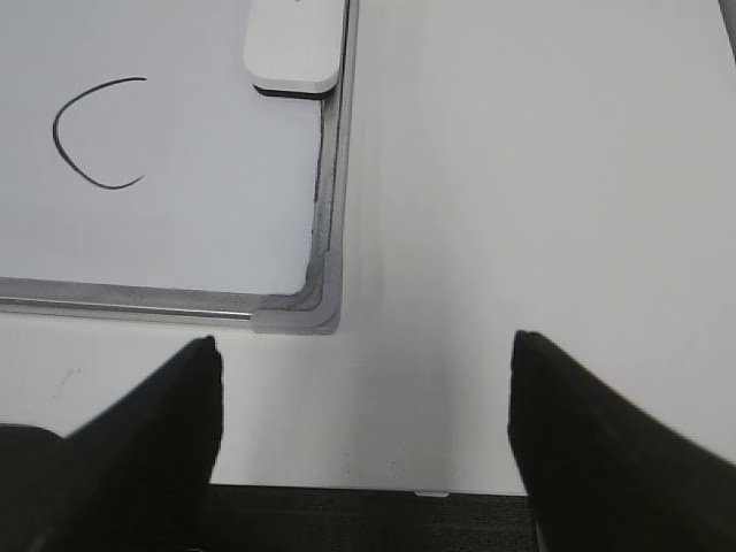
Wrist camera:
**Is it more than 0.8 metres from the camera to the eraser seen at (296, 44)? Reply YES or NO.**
NO.

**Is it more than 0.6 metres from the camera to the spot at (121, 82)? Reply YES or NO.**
NO.

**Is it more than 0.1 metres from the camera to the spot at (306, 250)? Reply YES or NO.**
YES.

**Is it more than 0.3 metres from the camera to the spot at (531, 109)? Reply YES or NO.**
YES.

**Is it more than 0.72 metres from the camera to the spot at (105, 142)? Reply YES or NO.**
NO.

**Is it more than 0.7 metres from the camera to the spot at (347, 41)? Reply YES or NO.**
NO.

